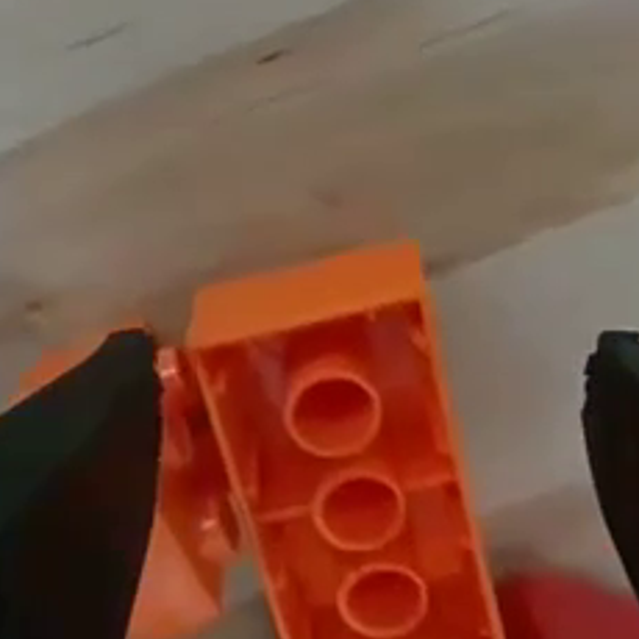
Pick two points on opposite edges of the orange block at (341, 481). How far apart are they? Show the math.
Physical size ~ 3.0 cm
Opposite edges: (237, 505), (456, 456)
Size in pixels = sqrt((456 - 237)**2 + (505 - 456)**2) = 224 px
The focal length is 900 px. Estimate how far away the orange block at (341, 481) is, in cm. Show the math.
Depth = focal length * physical size / size in pixels = 900 * 3.0 / 224 = 12.1 cm
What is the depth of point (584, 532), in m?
0.152
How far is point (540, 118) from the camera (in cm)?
12.9
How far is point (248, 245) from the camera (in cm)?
13.5
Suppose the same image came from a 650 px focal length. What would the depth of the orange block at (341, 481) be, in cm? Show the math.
Depth = focal length * physical size / size in pixels = 650 * 3.0 / 224 = 8.7 cm
